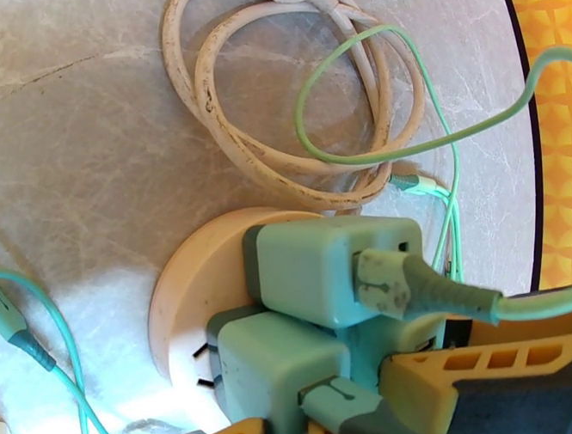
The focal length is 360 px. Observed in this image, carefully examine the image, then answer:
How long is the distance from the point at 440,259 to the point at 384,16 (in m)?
0.169

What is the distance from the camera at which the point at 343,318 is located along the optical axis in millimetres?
89

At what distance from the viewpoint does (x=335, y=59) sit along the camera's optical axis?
17.3 centimetres

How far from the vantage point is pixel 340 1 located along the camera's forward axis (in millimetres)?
169

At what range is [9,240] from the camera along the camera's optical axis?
98 millimetres

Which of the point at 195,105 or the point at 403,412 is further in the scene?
the point at 195,105

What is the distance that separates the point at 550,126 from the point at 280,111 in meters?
0.468

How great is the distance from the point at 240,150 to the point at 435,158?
15.1cm

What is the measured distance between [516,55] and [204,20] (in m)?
0.390

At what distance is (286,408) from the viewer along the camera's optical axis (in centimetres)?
7.9

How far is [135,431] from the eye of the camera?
12.7 cm

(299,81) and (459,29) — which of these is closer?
(299,81)

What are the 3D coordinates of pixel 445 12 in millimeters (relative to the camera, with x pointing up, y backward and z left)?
(169, -234, -129)

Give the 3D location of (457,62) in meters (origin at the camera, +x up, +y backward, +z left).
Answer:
(0.125, -0.243, -0.136)

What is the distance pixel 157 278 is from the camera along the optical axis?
132mm

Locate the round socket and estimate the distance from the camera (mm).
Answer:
(187,287), 111 mm

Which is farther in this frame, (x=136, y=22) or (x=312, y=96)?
(x=312, y=96)

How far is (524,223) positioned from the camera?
34.9 cm
